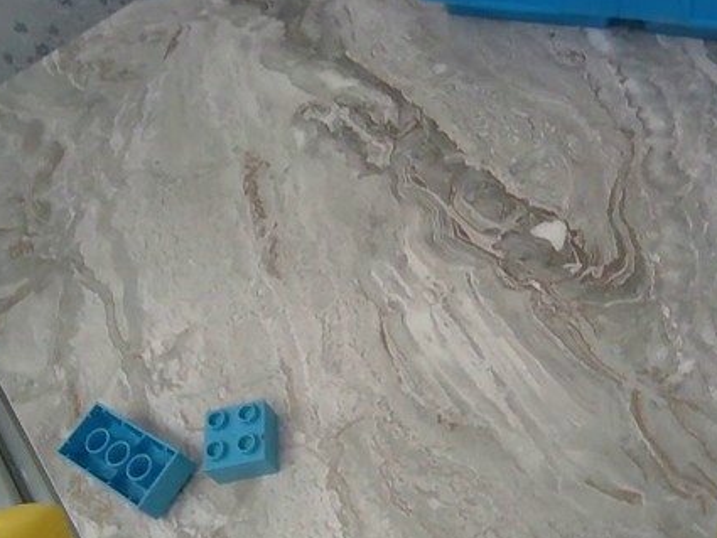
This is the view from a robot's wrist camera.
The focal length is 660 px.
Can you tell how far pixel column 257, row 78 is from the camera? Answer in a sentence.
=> Pixel column 257, row 78 is at a depth of 21.2 in.
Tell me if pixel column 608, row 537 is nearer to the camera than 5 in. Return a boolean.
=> False
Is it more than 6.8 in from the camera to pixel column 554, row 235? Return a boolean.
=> True
